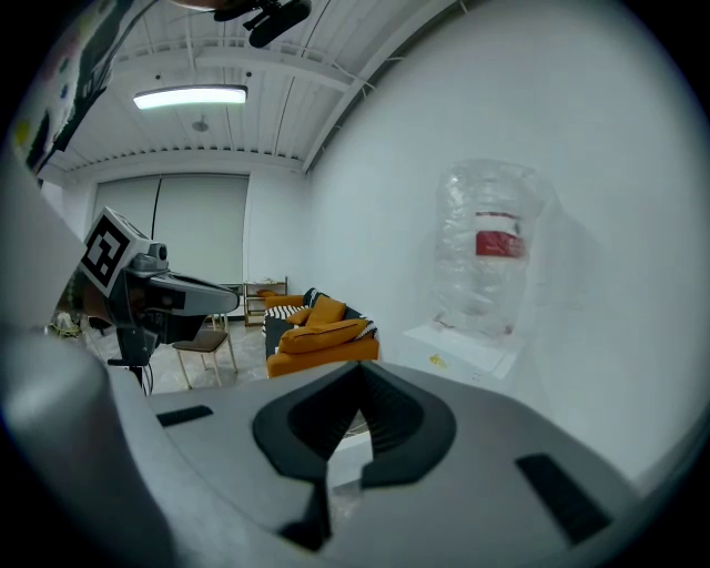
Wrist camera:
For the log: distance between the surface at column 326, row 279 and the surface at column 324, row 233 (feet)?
1.8 ft.

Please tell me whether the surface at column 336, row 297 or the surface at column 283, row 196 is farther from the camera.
The surface at column 283, row 196.

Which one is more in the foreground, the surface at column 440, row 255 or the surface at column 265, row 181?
The surface at column 440, row 255.

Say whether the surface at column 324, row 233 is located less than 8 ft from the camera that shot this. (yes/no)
Yes.

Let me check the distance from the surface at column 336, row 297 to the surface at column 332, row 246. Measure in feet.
1.8 ft.

